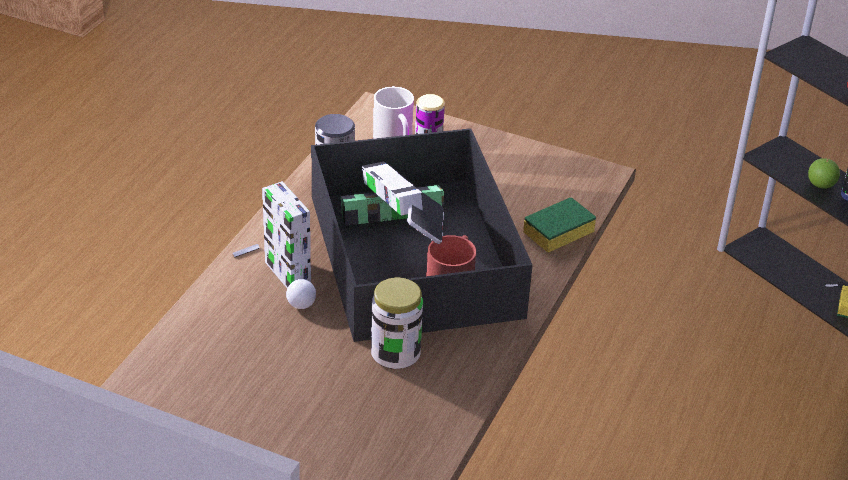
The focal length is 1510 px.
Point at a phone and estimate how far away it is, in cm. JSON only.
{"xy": [428, 219], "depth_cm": 258.3}
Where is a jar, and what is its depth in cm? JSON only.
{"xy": [396, 323], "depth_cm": 239.0}
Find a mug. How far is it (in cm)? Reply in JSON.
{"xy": [393, 112], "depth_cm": 288.8}
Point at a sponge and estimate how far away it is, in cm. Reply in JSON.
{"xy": [559, 224], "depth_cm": 271.5}
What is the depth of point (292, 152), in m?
4.48
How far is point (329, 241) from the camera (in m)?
2.65
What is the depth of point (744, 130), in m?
3.93
